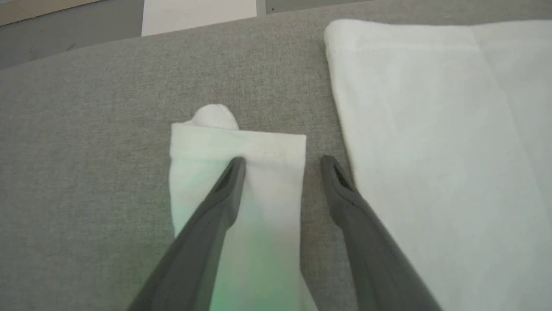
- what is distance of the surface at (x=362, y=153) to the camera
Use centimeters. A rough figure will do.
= 10
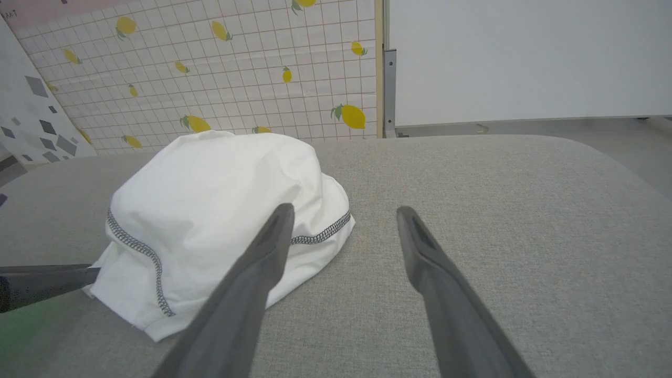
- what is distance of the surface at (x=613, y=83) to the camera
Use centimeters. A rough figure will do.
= 90
